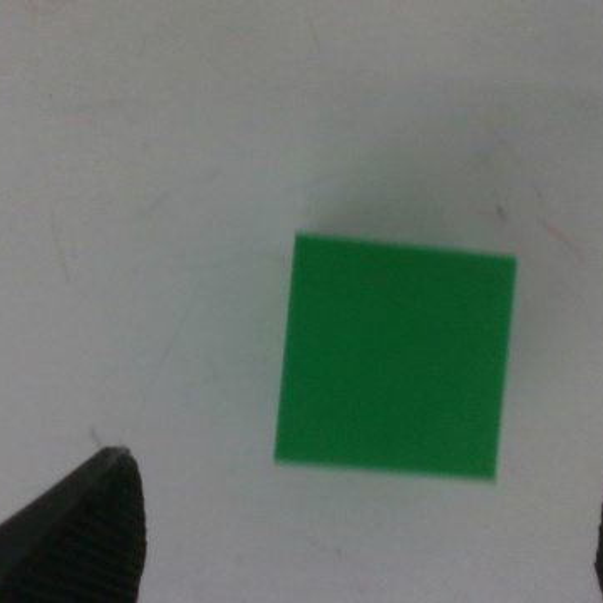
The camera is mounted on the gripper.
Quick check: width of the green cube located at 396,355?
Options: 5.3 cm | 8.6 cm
5.3 cm
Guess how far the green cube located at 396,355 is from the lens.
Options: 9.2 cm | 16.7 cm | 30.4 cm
16.7 cm
